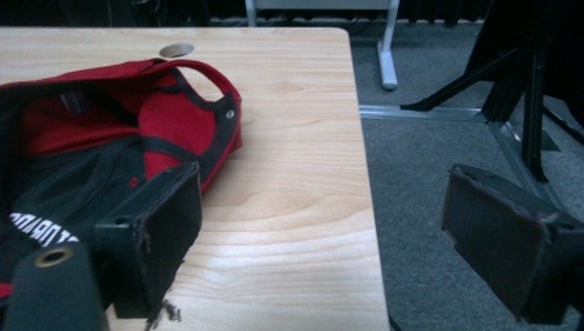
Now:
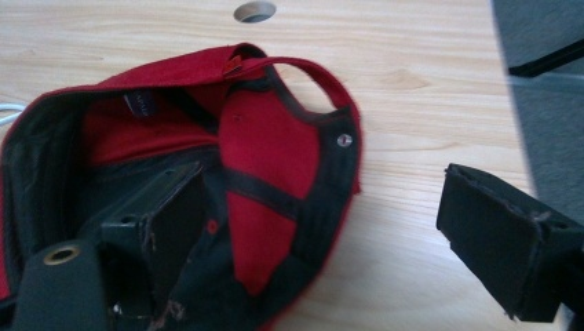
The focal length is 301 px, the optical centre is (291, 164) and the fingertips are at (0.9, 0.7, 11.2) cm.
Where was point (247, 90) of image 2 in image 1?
[162, 91]
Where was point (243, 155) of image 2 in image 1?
[157, 129]
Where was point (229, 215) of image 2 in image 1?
[145, 168]
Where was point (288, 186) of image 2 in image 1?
[191, 147]
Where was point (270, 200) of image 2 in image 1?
[178, 158]
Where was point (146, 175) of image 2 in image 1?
[79, 160]
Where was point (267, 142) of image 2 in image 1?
[177, 123]
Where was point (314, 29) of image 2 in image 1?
[223, 60]
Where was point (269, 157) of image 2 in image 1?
[178, 132]
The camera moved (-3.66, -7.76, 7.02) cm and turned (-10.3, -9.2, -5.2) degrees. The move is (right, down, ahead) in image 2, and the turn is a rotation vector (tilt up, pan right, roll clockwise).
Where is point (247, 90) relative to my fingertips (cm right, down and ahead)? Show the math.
Same point in image 1: (162, 91)
Lens distortion: small
With the camera's turn undone = (162, 91) rotated by (10.3, 9.2, 5.2) degrees = (219, 26)
Shift in y = 26 − 90 = -64 px
Pixels from centre = 26 − 164 = -138 px
Depth = (focal length × move down − pixels from centre × move ahead) ÷ shift = (301 × (-7.76) − (-138) × 7.02) ÷ (-64) = (-2335.76 − (-968.76)) ÷ (-64) = -1367 ÷ (-64) = 21.4 cm
Right of the camera = (x − centre x) × depth ÷ focal length = (247 − 291) × 21.4 ÷ 301 = -3.1 cm
Down from the camera = (y − centre y) × depth ÷ focal length = (90 − 164) × 21.4 ÷ 301 = -5.3 cm
From the fingertips = (right, down, depth) − fingertips = (-3.1, -5.3, 21.4) − (0.9, 0.7, 11.2) = (-4.0, -6.0, 10.2) cm
If I closed now, would that point be between the fingertips? no
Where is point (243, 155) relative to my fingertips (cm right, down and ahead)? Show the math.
Same point in image 1: (157, 129)
Lens distortion: small
With the camera's turn undone = (157, 129) rotated by (10.3, 9.2, 5.2) degrees = (213, 66)
Shift in y = 66 − 155 = -89 px
Pixels from centre = 66 − 164 = -98 px
Depth = (focal length × move down − pixels from centre × move ahead) ÷ shift = (301 × (-7.76) − (-98) × 7.02) ÷ (-89) = (-2335.76 − (-687.96)) ÷ (-89) = -1647.8 ÷ (-89) = 18.5 cm
Right of the camera = (x − centre x) × depth ÷ focal length = (243 − 291) × 18.5 ÷ 301 = -3.0 cm
Down from the camera = (y − centre y) × depth ÷ focal length = (155 − 164) × 18.5 ÷ 301 = -0.6 cm
From the fingertips = (right, down, depth) − fingertips = (-3.0, -0.6, 18.5) − (0.9, 0.7, 11.2) = (-3.9, -1.3, 7.3) cm
If I closed now, would that point be between the fingertips? no
